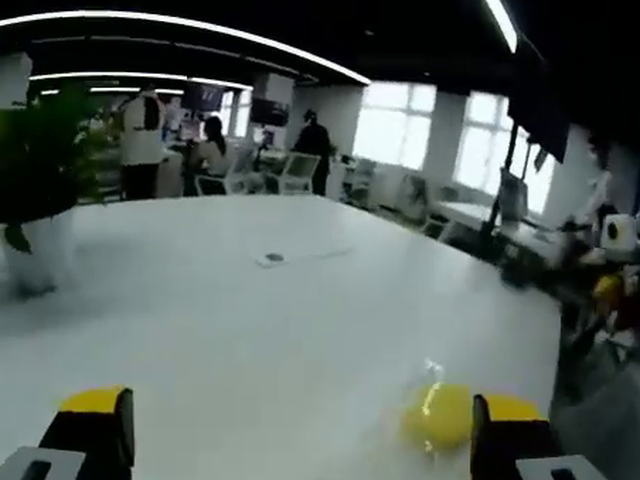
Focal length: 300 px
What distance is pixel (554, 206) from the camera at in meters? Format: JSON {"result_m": 3.44}
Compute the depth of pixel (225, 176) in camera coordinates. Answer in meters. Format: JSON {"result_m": 2.81}
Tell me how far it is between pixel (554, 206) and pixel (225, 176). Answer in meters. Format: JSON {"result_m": 4.46}
